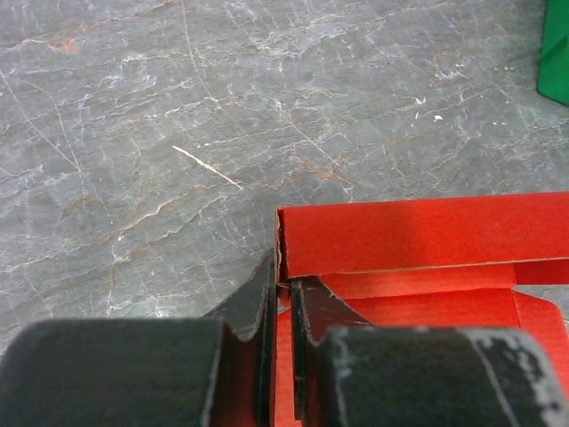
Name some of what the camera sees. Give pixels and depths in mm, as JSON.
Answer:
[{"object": "thin red wall", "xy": [401, 232], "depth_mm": 110}]

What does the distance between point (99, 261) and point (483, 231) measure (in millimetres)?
254

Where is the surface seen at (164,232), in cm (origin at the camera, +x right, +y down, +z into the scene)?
(-9.8, 1.4, 27.2)

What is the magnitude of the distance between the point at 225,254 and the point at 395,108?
0.216 m

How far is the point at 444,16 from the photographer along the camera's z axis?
0.389 meters

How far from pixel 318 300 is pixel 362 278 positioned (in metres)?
0.084

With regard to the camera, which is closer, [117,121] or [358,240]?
[358,240]

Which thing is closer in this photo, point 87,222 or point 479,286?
point 479,286

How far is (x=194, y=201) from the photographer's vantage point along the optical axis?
28.3cm

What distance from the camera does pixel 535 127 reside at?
0.365m

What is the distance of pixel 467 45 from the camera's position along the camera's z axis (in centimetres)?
38.2

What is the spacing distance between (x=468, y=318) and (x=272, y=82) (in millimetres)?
256

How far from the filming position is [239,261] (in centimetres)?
27.5

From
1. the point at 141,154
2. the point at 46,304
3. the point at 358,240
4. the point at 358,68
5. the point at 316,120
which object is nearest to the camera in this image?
the point at 358,240

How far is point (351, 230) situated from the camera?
4.31 inches

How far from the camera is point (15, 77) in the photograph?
0.943 feet

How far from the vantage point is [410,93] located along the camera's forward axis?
35.0cm

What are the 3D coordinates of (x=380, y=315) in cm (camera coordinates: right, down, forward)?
(4.6, 5.1, 17.6)
